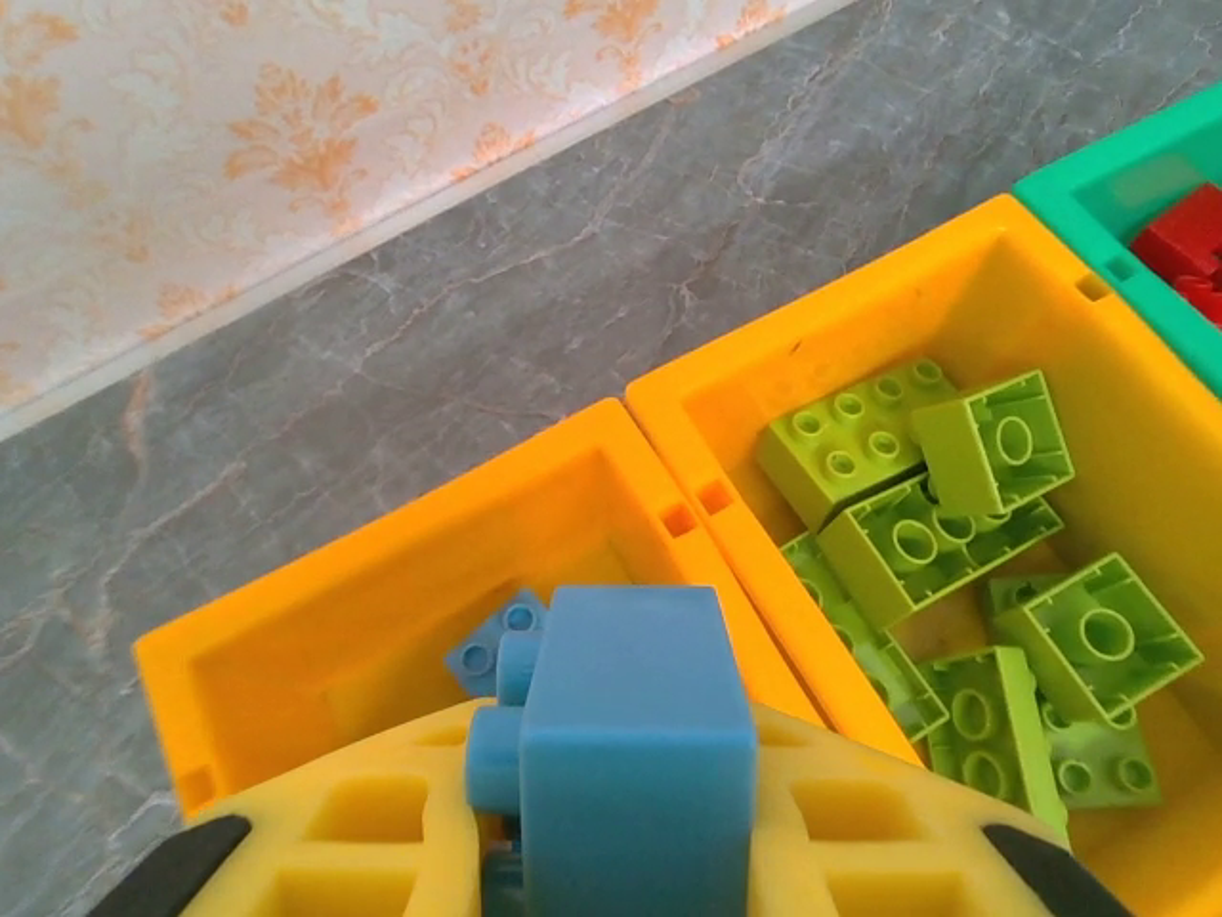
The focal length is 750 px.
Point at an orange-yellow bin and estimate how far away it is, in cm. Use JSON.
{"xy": [316, 658], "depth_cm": 19.4}
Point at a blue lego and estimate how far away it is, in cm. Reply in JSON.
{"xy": [634, 753], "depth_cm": 6.1}
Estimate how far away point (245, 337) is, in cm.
28.2
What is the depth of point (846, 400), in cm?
22.7
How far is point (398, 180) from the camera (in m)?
0.309
